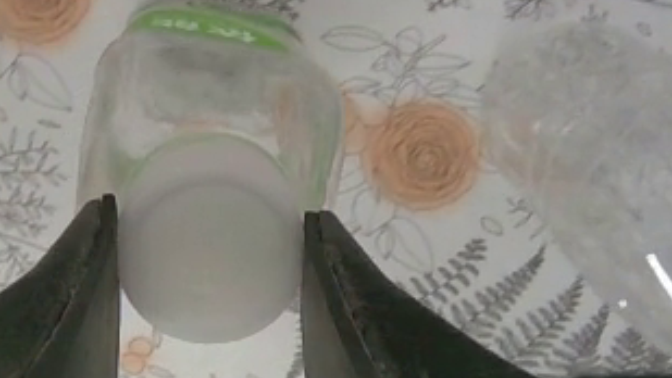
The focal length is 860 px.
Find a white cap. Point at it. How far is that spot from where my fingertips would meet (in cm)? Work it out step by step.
Where the fingertips would meet: at (218, 222), depth: about 14.9 cm
White cap: at (207, 211), depth: about 14.0 cm
Forward = object depth - fingertip depth = 14.0 - 14.9 = -0.9 cm
Right of the fingertips: about -0.2 cm
Down from the fingertips: about -0.3 cm
Distance = sqrt(forward^2 + right^2 + down^2) = sqrt((-0.9)^2 + (-0.2)^2 + (-0.3)^2) = 1.0 cm
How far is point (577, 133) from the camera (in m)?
0.287
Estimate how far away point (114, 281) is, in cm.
12.9
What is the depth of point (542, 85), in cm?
29.0
